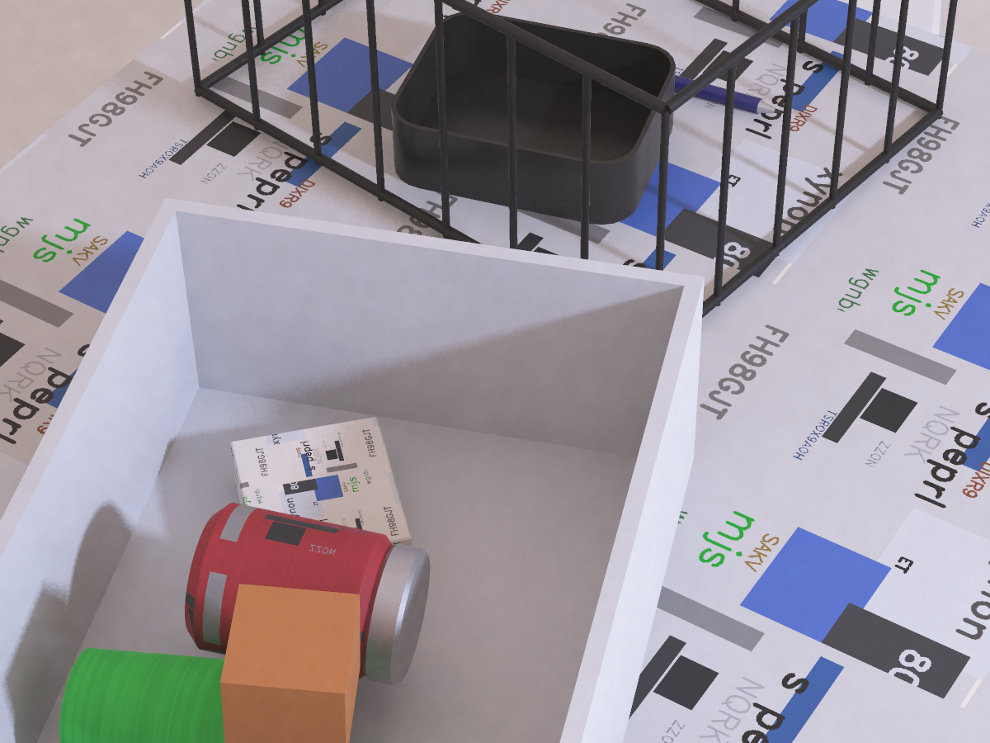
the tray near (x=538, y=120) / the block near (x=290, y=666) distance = 1.7 feet
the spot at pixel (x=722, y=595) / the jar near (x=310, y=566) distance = 0.7 feet
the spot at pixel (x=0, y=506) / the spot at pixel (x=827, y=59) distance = 1.8 feet
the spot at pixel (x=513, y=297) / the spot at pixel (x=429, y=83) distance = 0.9 feet
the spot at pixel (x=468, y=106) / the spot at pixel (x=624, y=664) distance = 1.5 feet
